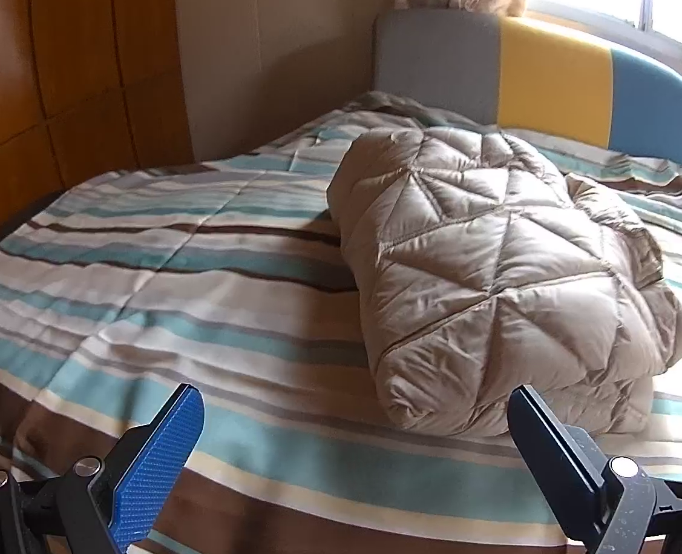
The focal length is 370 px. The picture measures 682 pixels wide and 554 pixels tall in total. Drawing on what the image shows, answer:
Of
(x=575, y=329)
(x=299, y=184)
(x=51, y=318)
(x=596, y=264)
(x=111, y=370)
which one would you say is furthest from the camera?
(x=299, y=184)

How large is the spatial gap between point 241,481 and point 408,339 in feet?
0.458

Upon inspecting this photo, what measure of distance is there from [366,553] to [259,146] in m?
1.637

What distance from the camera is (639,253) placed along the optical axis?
0.251 m

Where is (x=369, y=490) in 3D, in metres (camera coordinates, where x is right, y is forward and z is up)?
(0.016, 0.201, -0.130)

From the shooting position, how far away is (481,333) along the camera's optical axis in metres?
0.197

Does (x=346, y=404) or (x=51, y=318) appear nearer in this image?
(x=346, y=404)

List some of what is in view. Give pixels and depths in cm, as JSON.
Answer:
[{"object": "beige quilted puffer jacket", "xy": [496, 275], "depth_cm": 21.9}, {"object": "striped bedspread", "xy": [175, 305], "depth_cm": 33.6}]

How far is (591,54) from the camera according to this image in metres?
0.775

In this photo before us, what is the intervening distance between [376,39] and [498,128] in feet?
1.484

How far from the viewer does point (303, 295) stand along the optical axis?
1.142 feet

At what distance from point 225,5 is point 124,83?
53.0 centimetres

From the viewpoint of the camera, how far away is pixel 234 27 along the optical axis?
49.89 inches

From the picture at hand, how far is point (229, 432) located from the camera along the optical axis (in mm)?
233

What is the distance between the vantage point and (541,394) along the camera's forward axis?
0.633 ft

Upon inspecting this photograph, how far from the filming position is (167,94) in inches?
54.73

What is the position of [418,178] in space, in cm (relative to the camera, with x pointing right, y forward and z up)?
(6.6, 30.8, 8.5)

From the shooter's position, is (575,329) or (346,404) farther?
(346,404)
